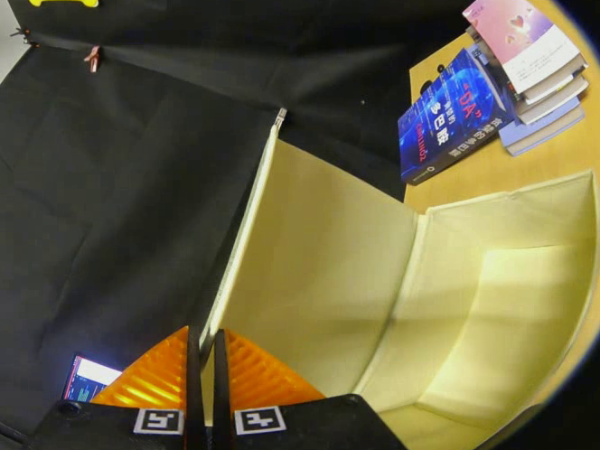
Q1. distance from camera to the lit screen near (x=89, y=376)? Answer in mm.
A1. Around 527 mm.

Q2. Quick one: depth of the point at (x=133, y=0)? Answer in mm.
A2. About 530 mm.

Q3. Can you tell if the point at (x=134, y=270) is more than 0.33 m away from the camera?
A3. Yep.

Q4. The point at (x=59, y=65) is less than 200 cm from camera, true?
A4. Yep.

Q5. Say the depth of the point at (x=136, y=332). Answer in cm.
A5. I'd estimate 67.4 cm.

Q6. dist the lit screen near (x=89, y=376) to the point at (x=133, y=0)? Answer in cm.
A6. Around 125.7 cm.

